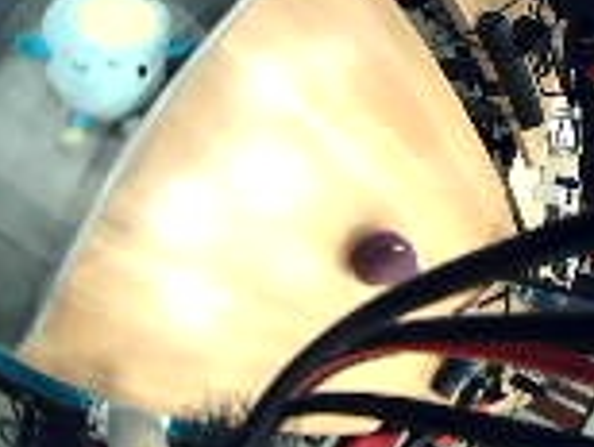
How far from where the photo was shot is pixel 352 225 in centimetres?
45.6

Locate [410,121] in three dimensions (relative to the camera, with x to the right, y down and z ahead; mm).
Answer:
(200, -176, 459)

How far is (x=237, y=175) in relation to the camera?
352mm

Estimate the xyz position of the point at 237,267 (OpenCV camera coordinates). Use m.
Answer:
(-0.079, 0.060, 0.385)

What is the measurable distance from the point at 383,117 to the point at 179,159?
1.033 feet

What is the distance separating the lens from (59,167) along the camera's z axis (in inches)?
9.89

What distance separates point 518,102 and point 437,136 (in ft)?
0.692

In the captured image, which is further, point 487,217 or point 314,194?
point 487,217

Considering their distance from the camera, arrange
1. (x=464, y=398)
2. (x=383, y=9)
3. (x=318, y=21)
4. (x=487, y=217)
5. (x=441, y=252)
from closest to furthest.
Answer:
1. (x=318, y=21)
2. (x=383, y=9)
3. (x=441, y=252)
4. (x=487, y=217)
5. (x=464, y=398)

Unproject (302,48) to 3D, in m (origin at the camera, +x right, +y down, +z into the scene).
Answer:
(0.004, -0.233, 0.340)

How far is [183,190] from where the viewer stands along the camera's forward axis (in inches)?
12.88

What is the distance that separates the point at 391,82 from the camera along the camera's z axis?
1.375ft

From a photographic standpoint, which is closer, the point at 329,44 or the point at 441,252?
the point at 329,44

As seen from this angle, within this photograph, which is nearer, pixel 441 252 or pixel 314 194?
pixel 314 194

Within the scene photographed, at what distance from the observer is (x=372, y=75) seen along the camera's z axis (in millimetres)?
398

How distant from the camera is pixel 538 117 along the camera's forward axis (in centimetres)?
47.5

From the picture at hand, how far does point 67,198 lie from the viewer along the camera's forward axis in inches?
10.33

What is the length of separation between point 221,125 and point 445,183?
17.90 inches

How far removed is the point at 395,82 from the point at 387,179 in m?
0.165

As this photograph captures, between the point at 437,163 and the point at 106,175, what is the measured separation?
1.787 ft

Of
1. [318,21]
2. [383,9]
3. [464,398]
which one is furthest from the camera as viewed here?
[464,398]

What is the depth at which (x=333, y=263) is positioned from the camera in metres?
0.457

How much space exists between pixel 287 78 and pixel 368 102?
0.462ft
